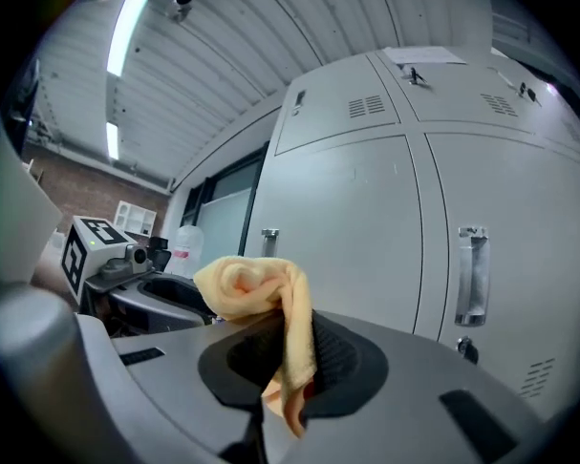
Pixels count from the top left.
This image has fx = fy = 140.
Seen from the camera, the point at (244, 276) lies at a depth of 0.079m.
In this image, the point at (215, 168) is behind the cloth at (266, 289) by roughly 2.333m.
As far as I can tell, the point at (391, 156) is 0.167m from the camera.
From the viewpoint, the point at (188, 242) is farther than the point at (391, 121) by approximately 1.012m.
Measured in 3D, the distance from the cloth at (266, 289) to the point at (406, 187) is 0.196m.
